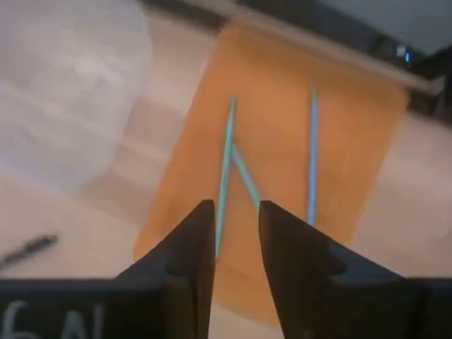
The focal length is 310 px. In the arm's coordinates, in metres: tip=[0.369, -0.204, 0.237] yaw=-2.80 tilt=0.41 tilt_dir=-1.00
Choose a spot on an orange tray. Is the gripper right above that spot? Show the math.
Orange tray: pixel (351, 150)
Where the gripper would land: (239, 193)
Gap right in the image ~ 0.126 m
Gap up in the image ~ 0.049 m
Image right, in the arm's axes = (cos(yaw), sin(yaw)) = (cos(-2.80), sin(-2.80)) = (-0.942, -0.335)
Image up, in the arm's axes = (-sin(yaw), cos(yaw)) = (0.335, -0.942)
Move = gap right * image right + gap up * image up = 0.126 * (-0.942, -0.335) + 0.049 * (0.335, -0.942) = (-0.102, -0.088) m
Goal = tip + move = (0.369, -0.204) + (-0.102, -0.088) = (0.267, -0.292) m
Distance to move = sqrt((-0.102)**2 + (-0.088)**2) = 0.135 m
Lined up (within 0.02 m)? 0.135 >= 0.02, so no
